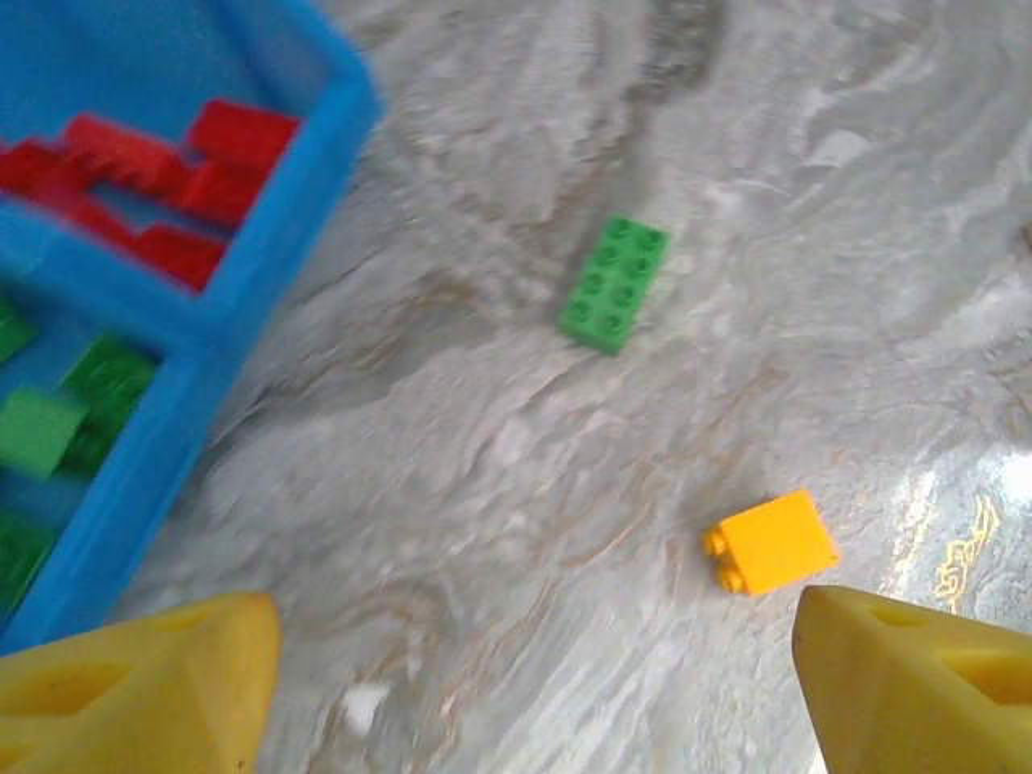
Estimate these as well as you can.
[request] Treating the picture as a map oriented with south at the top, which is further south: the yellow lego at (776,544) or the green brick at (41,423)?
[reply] the green brick
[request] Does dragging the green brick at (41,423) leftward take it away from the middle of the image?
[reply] yes
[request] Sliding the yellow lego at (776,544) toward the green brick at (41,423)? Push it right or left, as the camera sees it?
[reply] left
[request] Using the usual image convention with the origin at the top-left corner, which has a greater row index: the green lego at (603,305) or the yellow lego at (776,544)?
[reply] the yellow lego
